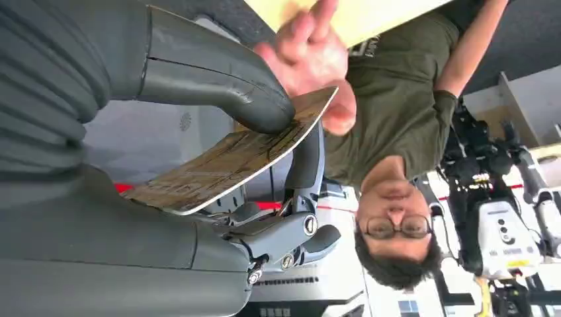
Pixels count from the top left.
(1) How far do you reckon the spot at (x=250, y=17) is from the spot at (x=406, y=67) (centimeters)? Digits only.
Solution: 99
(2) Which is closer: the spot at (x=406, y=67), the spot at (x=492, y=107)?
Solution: spot at (x=406, y=67)
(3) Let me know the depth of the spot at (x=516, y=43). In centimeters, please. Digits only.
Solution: 205
